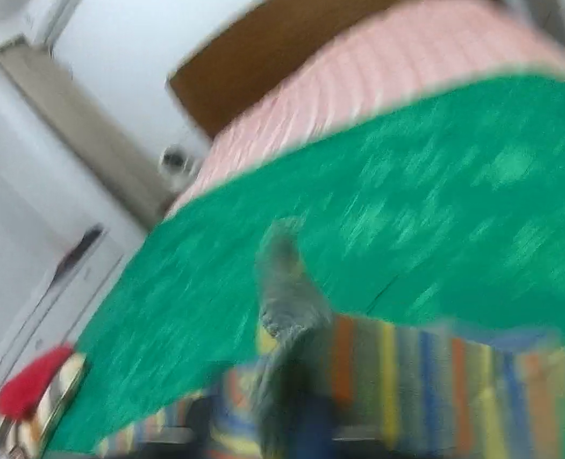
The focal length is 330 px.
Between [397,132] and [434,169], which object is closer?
[434,169]

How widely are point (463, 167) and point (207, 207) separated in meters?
0.827

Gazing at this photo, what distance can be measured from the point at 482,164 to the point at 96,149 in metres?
2.642

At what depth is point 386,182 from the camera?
22.46 inches

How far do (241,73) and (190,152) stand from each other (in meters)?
0.865

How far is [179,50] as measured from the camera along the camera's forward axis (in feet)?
6.324

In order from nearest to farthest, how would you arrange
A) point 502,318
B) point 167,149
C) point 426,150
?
point 502,318
point 426,150
point 167,149

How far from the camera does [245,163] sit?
4.157 feet

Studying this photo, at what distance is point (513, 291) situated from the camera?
0.274 metres

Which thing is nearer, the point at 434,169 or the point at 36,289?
the point at 434,169

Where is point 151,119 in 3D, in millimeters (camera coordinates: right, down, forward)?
(-979, -886, 2355)

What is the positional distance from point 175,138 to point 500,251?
2484mm

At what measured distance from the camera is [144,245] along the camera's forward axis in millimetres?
1267

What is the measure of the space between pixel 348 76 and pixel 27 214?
2715mm

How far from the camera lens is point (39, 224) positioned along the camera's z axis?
7.807ft

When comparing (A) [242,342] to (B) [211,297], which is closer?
(A) [242,342]

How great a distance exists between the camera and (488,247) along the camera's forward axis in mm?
333

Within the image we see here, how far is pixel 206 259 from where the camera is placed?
767 mm

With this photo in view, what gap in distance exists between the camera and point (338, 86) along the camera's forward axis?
4.234 feet

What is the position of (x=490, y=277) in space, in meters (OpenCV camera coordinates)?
(0.222, 0.041, 0.304)

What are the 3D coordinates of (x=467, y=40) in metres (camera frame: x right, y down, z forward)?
(0.690, -0.734, 0.954)

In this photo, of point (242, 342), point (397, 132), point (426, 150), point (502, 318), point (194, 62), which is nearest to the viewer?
point (502, 318)

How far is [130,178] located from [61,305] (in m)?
1.152
